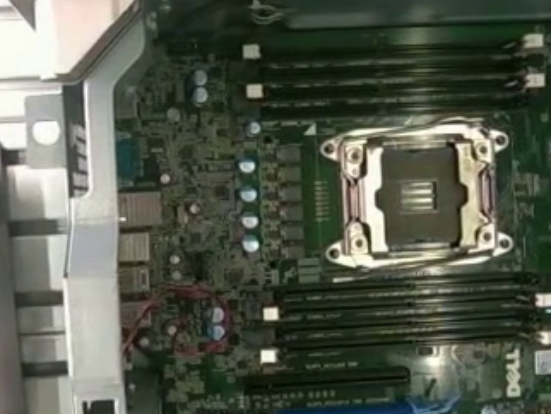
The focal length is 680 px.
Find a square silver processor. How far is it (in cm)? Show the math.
Pixel: (418, 183)
Edges: (343, 198), (495, 191)
Size in the image = √((495 − 343)² + (198 − 191)²) = 152 px
Actual size ≈ 8.3 cm
Distance = focal length × actual size ÷ size in the image = 680 × 8.3 ÷ 152 = 37.1 cm
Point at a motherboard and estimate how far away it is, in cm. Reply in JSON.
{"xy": [365, 212], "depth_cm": 35.6}
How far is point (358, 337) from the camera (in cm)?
36.3
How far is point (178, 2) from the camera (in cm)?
28.3
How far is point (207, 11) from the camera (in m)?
0.293
